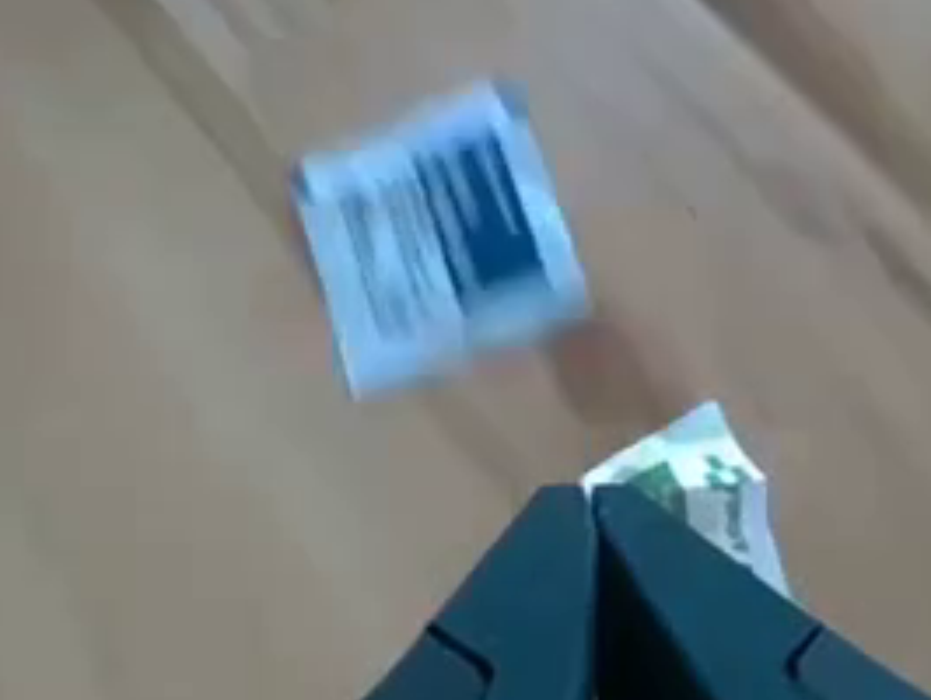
How far does the camera sit from the white printed packet located at (453, 281)? Estimated at 9.2 inches.
To grasp the white printed packet located at (453, 281), what opening width is needed? I'd estimate 2.1 inches.
